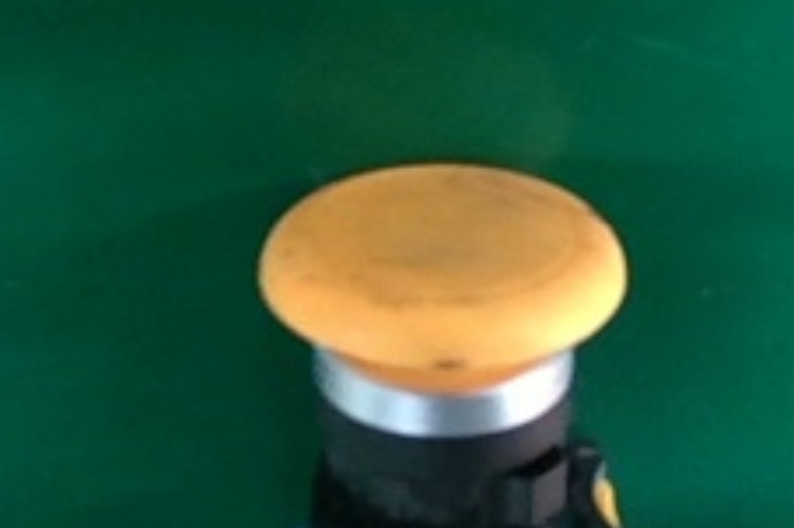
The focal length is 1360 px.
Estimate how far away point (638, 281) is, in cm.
16.9
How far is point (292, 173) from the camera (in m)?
0.157
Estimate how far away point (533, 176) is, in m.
0.161
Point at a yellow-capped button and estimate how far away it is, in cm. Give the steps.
Pixel: (445, 277)
Endpoints: (260, 279), (624, 279)
Span in pixels = 624 - 260 = 364 px
True span ~ 3.9 cm
Depth = focal length * true span / span in pixels = 1360 * 3.9 / 364 = 14.6 cm
